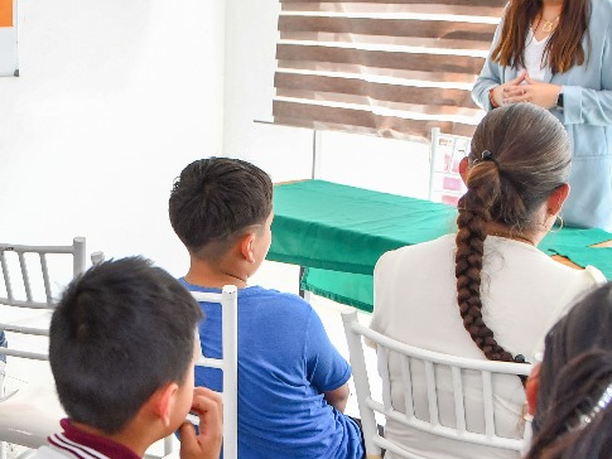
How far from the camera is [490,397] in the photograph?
5.62 ft

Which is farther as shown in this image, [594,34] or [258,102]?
[258,102]

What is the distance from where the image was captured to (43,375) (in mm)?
4140

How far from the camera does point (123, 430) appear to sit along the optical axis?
1398 mm

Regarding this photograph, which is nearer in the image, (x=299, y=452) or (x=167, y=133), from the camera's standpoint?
(x=299, y=452)

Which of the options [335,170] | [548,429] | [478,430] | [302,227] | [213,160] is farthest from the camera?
[335,170]

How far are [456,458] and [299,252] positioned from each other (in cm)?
140

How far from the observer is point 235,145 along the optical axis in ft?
19.7

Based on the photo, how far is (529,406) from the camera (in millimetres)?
1299

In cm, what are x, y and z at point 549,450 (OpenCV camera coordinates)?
(21, 19, 98)

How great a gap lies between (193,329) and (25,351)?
109 centimetres

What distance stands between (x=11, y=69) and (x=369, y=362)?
2.07 m

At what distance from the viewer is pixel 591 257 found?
9.00 feet

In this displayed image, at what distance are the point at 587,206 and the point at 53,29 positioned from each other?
2.68m

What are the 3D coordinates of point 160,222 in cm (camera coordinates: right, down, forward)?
(-78, -4, 576)

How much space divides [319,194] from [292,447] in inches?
62.0

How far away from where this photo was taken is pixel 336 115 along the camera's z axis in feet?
17.8

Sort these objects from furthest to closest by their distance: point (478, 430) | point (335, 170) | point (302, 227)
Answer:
1. point (335, 170)
2. point (302, 227)
3. point (478, 430)

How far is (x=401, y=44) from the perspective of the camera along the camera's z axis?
201 inches

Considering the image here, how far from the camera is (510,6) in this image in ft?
11.9

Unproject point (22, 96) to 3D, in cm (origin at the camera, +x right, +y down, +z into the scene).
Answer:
(-132, -62, 490)

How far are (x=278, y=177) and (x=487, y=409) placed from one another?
163 inches

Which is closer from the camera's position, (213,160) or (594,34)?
(213,160)
